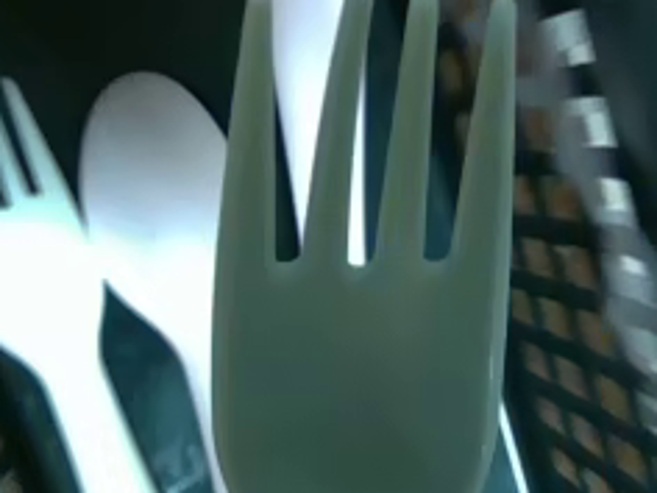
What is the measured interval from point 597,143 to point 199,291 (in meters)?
0.087

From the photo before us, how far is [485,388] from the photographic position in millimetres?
85

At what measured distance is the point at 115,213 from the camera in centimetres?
18.1

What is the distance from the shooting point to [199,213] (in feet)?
0.602

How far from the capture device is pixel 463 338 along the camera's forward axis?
84mm

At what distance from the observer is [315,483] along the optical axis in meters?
0.084

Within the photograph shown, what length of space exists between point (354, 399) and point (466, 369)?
11 millimetres

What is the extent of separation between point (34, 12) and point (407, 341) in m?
0.125

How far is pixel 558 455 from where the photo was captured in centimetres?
19.2

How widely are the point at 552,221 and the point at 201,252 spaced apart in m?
0.070

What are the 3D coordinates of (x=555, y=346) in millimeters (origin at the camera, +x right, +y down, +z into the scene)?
(44, 20, 174)

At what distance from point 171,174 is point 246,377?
4.06 inches

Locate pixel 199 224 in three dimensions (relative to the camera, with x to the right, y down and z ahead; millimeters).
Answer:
(-26, -4, 184)

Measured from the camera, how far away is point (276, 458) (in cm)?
8.5

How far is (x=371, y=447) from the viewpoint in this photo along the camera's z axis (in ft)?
0.277

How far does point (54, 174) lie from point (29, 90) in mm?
17

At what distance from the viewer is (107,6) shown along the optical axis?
0.587 feet

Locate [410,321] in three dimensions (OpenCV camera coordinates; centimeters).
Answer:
(0.8, 0.7, 8.4)
